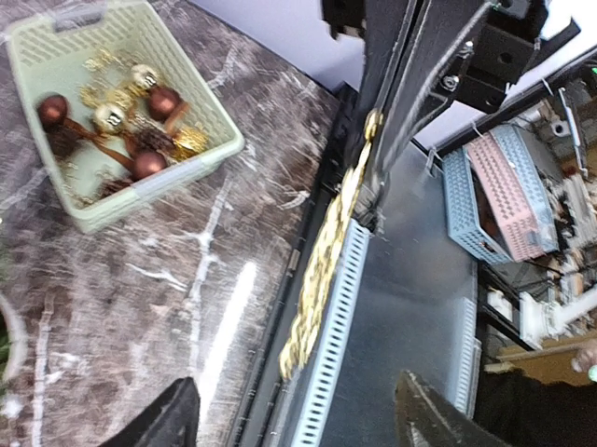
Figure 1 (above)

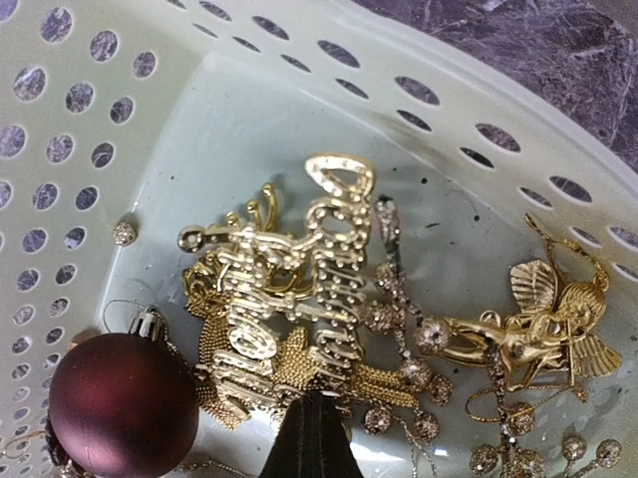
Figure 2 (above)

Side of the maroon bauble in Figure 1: left.
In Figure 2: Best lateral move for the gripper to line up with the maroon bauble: left.
